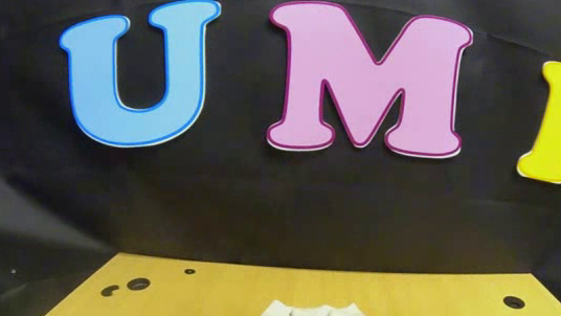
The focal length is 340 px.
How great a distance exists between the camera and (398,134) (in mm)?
581

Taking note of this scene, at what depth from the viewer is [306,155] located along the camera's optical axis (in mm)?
616

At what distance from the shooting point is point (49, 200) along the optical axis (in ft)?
2.28

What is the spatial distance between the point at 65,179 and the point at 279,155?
0.51m

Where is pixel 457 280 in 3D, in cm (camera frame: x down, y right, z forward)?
(30.5, 41.8, 65.2)

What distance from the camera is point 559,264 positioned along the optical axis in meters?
0.61

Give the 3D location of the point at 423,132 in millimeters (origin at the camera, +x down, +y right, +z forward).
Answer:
(-63, 257, 574)

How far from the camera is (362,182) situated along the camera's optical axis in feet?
2.04

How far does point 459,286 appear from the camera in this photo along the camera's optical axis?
2.058 feet

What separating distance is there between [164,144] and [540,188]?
0.80 meters

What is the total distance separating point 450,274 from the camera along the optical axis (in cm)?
67.9

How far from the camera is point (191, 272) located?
0.71 metres

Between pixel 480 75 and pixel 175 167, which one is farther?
pixel 175 167

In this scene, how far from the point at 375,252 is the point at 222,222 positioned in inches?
13.40

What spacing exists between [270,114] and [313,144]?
0.323 feet

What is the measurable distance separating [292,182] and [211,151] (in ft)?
0.55

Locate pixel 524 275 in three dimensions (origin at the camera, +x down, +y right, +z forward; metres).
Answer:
(0.306, 0.643, 0.653)

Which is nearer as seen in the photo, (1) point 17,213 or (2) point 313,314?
(2) point 313,314

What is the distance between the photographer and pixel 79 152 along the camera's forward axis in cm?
64.8

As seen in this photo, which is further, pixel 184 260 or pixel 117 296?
pixel 184 260

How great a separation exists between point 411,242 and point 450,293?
0.16m
